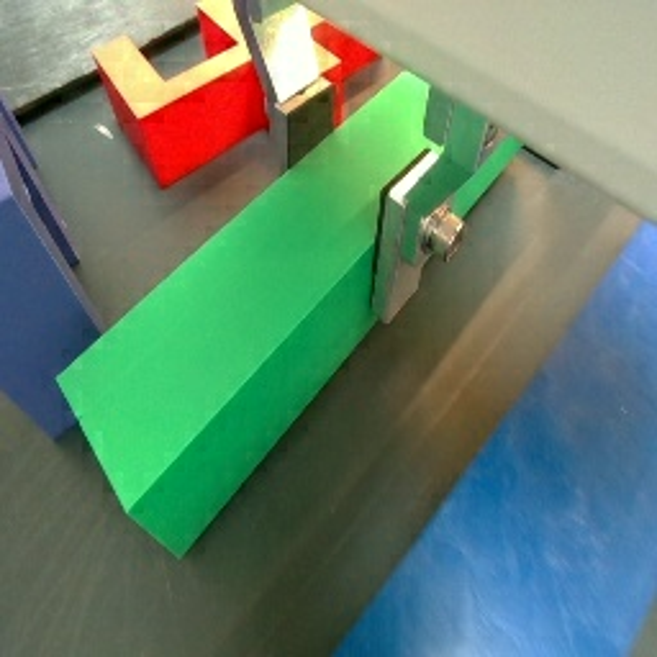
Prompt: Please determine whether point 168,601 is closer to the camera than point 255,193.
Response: yes

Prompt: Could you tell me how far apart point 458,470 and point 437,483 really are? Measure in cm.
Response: roughly 0.8 centimetres

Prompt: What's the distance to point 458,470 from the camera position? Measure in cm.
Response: roughly 13.1 centimetres

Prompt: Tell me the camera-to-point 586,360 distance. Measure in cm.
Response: roughly 10.4 centimetres

